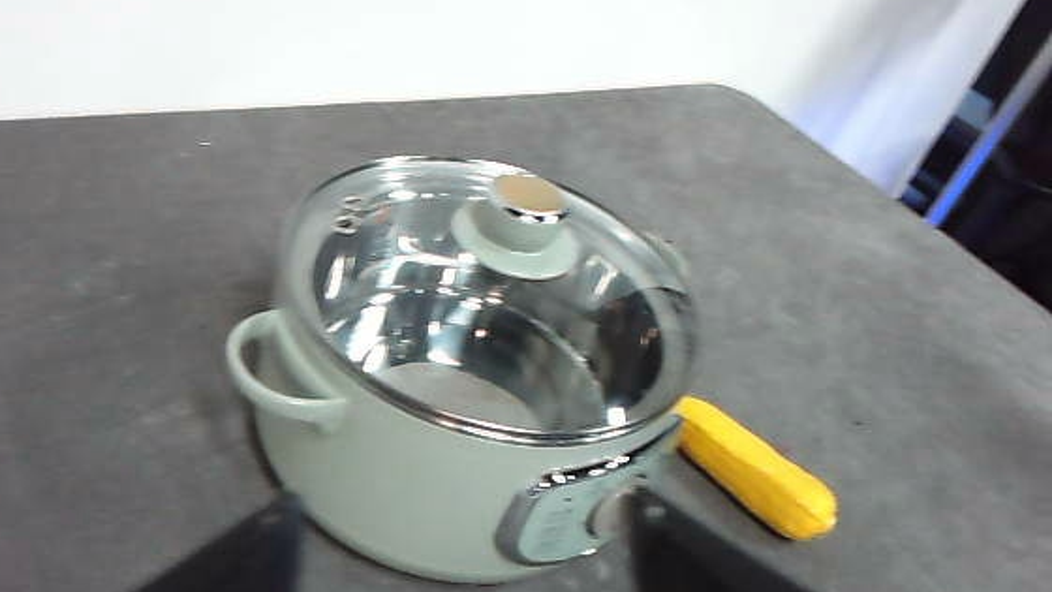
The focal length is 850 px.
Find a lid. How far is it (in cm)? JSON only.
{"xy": [427, 297], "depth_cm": 57.3}
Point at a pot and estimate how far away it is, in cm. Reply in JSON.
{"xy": [464, 382], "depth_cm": 59.9}
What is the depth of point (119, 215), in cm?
65.4
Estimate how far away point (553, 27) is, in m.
0.98
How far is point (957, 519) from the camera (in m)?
0.62
